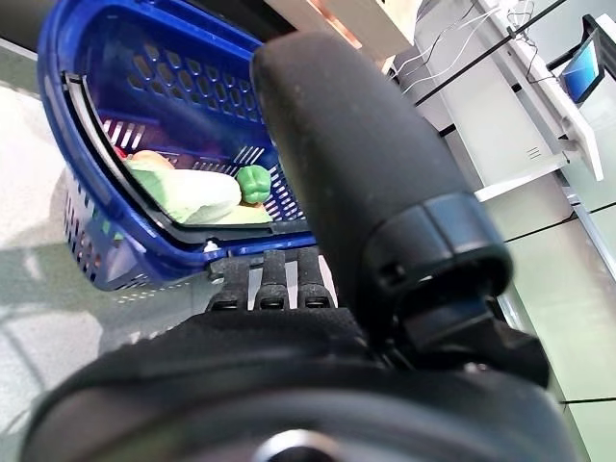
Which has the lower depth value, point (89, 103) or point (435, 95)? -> point (89, 103)
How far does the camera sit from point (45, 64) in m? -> 0.210 metres
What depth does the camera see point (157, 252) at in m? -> 0.215 metres
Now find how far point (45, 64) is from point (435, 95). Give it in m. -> 2.286 metres
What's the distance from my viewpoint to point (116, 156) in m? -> 0.216 metres
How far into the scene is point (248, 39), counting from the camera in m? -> 0.406 metres
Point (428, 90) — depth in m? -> 2.008 metres
